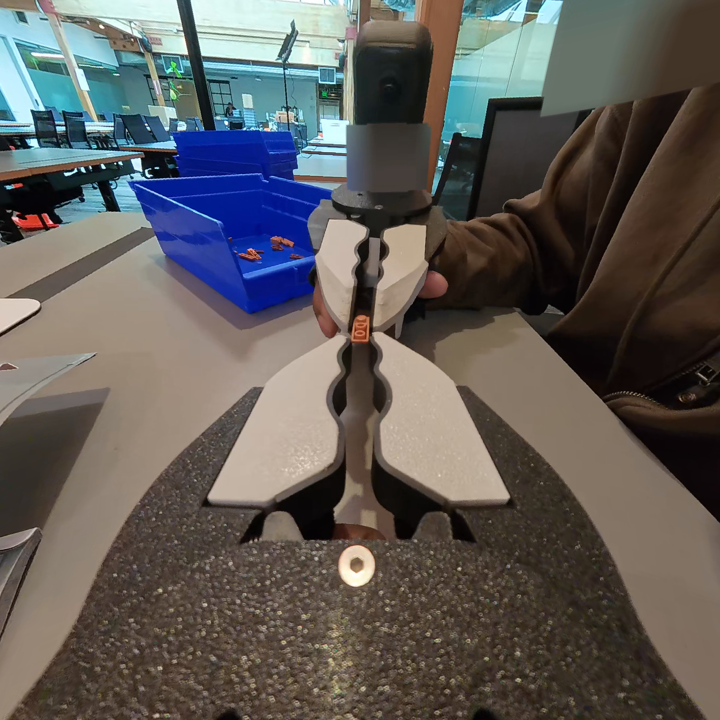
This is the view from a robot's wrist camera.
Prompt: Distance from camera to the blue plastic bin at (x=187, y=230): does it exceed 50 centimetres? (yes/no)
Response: no

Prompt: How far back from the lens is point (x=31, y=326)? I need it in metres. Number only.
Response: 0.308

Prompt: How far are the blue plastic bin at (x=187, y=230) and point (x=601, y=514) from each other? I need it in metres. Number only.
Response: 0.451

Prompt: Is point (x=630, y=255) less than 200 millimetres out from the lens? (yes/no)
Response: no

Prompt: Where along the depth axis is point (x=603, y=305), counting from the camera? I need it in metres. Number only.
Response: 0.269

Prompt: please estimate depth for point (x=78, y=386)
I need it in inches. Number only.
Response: 9.7

